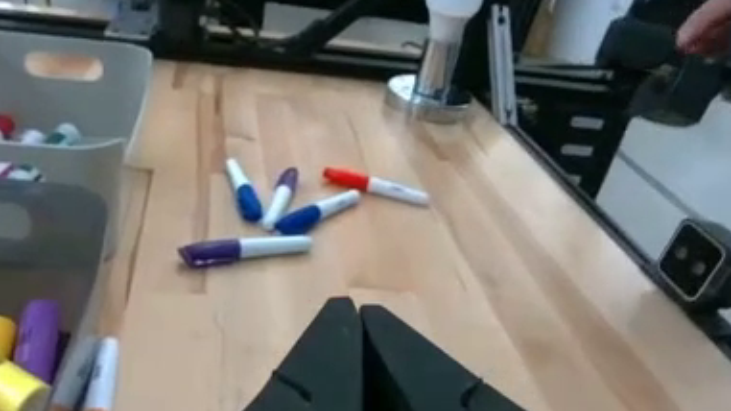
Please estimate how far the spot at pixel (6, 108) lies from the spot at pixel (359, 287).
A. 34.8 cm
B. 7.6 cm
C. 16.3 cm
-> A
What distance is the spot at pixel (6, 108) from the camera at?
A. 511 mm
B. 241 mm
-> A
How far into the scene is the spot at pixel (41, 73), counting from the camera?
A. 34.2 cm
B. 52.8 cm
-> B
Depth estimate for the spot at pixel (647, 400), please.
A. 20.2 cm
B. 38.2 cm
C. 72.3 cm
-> B
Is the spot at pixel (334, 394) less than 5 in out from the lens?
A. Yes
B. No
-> A
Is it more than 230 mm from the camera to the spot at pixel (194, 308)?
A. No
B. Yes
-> B
